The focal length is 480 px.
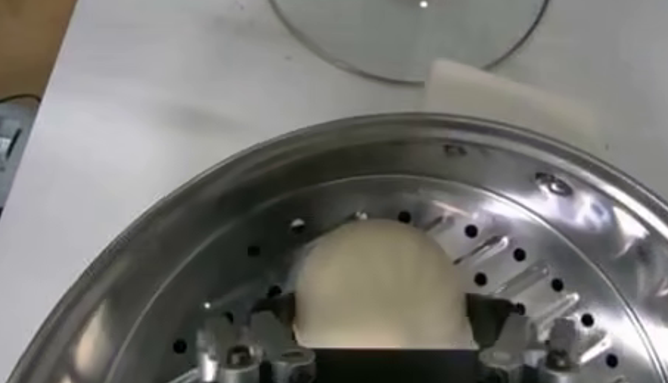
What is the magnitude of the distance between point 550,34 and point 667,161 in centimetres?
15.6

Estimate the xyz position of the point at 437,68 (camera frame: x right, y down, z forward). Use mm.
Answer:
(47, -55, 214)

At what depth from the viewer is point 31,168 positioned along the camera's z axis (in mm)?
392

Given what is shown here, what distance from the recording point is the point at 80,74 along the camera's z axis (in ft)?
1.340

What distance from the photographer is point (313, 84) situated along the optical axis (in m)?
0.413

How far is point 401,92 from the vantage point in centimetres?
41.5

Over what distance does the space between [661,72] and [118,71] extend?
0.488 meters

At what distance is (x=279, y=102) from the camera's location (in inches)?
16.07

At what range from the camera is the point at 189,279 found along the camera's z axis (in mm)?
231

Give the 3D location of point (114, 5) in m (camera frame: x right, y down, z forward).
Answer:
(-0.188, -0.160, 0.422)

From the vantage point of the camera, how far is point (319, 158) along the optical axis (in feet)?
0.667

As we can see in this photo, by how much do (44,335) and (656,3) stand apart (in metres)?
0.548

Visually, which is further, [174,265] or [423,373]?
[174,265]

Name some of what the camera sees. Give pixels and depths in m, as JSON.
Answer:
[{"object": "baozi", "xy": [373, 287], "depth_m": 0.224}]

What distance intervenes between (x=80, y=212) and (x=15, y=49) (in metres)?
1.027

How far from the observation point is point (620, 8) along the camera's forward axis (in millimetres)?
444

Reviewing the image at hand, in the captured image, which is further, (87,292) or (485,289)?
(485,289)
